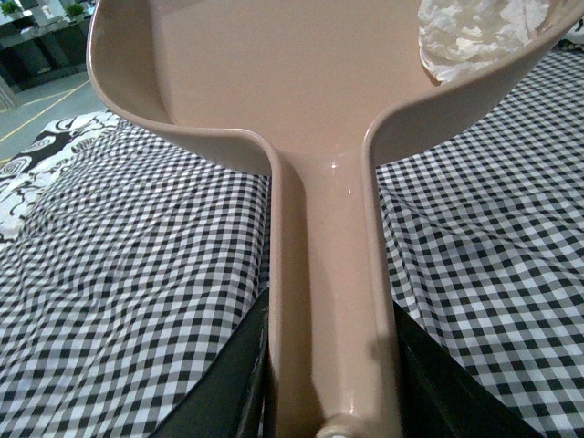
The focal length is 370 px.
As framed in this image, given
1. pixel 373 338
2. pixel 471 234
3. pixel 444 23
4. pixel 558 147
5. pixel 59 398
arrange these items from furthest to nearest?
pixel 558 147 → pixel 471 234 → pixel 59 398 → pixel 444 23 → pixel 373 338

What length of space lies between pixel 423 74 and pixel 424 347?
0.461 ft

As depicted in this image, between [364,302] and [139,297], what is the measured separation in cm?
43.0

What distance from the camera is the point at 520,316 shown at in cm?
38.7

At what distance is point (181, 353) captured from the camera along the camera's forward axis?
362 millimetres

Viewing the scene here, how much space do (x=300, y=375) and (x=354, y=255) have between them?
0.032m

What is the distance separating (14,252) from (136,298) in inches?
12.61

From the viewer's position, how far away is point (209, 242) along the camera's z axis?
51.0cm

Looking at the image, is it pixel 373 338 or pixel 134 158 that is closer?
pixel 373 338

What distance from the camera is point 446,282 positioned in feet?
1.459

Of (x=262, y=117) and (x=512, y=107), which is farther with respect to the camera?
(x=512, y=107)

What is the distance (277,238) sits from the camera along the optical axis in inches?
3.62

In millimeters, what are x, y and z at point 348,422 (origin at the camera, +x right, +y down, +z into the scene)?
(12, 41, 75)

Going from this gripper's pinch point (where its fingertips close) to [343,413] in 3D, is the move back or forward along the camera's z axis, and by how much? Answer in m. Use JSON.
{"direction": "back", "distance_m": 0.023}

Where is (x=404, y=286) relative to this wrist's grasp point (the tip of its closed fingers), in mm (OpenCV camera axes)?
(133, 58, 352)

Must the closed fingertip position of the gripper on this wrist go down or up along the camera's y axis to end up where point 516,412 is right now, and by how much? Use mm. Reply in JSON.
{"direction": "down", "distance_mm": 147}

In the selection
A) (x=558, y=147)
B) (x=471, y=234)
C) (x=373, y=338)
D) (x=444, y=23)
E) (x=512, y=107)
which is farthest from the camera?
(x=512, y=107)

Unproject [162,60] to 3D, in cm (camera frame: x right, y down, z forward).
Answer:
(-7.5, -9.6, 21.2)

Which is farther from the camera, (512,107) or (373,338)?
(512,107)

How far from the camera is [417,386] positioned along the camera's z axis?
0.071m

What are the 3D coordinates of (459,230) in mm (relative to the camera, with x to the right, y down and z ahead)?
(231, 9, 497)

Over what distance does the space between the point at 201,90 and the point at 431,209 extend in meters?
0.446

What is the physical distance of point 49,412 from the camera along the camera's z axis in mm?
366

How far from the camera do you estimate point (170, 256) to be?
50.8cm

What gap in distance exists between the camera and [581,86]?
0.725 m

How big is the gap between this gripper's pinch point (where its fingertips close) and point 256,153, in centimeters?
4.9
